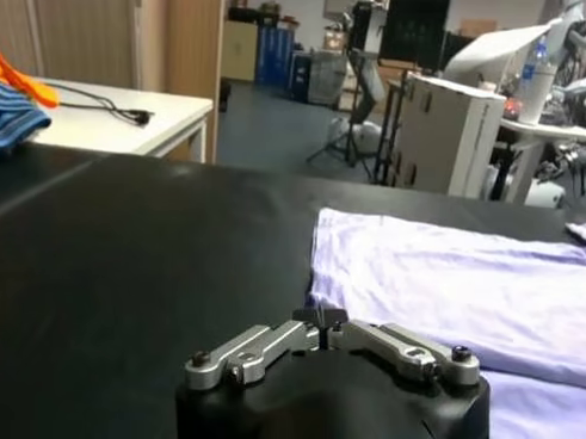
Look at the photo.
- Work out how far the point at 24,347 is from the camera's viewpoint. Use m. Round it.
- The point at 24,347 sits about 0.24 m away.
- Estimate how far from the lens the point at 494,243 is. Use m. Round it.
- The depth is 0.44 m.
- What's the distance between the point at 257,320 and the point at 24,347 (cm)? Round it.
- approx 15 cm
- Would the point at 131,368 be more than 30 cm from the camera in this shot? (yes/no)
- no
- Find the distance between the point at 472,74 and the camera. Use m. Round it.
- About 2.36 m.
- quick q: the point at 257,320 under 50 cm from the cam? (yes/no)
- yes
